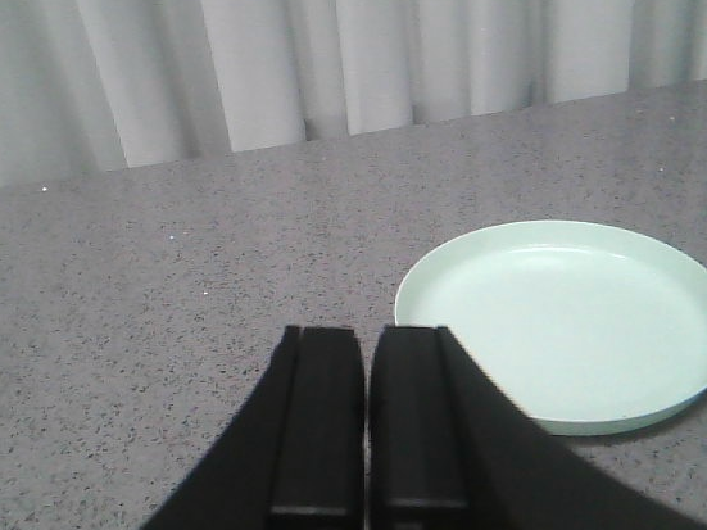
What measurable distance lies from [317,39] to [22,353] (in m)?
0.423

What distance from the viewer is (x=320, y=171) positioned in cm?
61.5

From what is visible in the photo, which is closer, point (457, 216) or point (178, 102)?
point (457, 216)

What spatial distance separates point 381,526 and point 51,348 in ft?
1.317

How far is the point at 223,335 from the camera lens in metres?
0.410

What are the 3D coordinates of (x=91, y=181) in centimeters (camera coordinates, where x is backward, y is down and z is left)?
(-67.2, -8.9, 27.6)

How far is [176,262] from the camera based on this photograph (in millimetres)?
499

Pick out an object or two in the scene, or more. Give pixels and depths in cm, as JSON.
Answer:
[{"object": "plate", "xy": [567, 322], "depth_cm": 37.0}]

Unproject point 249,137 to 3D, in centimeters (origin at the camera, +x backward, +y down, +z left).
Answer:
(-68.5, -13.9, 11.4)

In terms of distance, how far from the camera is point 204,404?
1.177 ft

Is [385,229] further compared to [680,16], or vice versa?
[680,16]

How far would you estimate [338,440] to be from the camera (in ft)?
0.275

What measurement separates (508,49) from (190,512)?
680 millimetres

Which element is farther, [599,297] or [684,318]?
[599,297]

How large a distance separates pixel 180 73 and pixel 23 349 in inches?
14.31

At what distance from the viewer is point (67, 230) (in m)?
0.575

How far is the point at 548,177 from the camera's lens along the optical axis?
1.756 feet

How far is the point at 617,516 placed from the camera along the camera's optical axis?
0.065m
